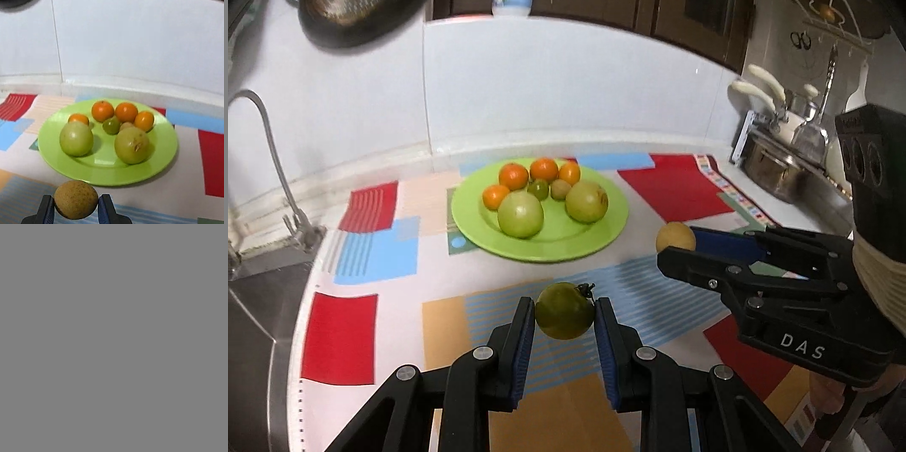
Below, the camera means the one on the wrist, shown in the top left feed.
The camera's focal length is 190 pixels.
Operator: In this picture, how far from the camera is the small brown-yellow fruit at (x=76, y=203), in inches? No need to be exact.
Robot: 4 inches
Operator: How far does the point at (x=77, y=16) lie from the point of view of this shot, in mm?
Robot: 360 millimeters
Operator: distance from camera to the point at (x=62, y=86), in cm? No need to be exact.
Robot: 43 centimeters
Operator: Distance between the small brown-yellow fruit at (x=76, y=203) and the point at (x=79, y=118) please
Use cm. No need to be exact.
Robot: 23 centimeters
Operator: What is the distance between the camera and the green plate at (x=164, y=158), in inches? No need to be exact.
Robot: 10 inches
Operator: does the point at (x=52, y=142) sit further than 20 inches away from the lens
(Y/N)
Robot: N
